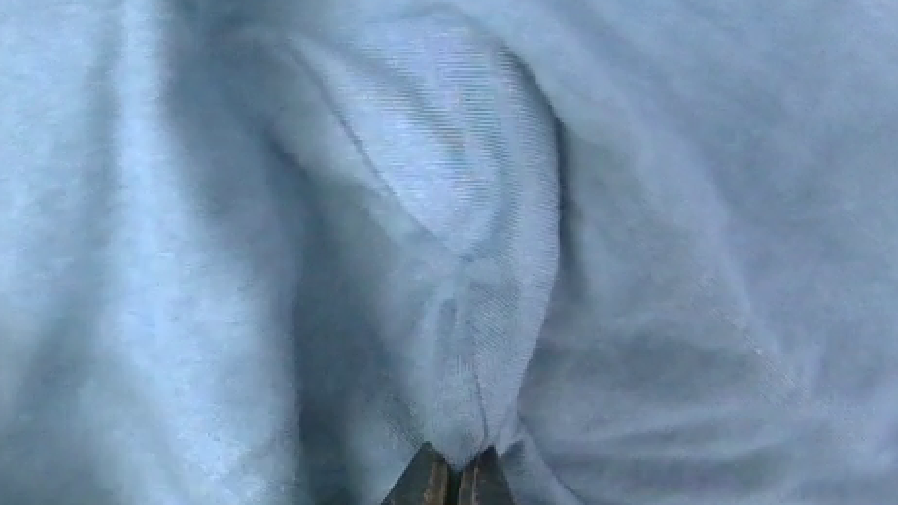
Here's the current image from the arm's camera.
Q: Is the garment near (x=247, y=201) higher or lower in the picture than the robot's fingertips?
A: Higher.
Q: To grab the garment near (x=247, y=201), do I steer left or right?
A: Left.
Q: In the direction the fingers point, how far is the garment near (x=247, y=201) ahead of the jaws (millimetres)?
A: 13 mm.
